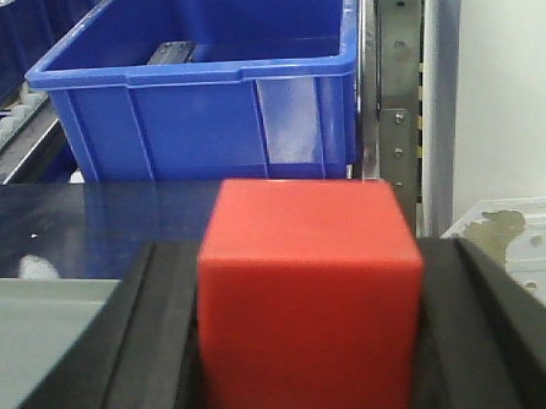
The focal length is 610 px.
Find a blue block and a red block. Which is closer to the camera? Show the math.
Blue block: pixel (261, 107), depth ≈ 62.9 cm
Red block: pixel (312, 266), depth ≈ 8.3 cm
Comparison: 8.3 < 62.9
Closer to the camera: red block
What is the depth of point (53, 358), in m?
0.442
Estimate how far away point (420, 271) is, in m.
0.086
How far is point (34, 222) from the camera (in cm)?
62.1
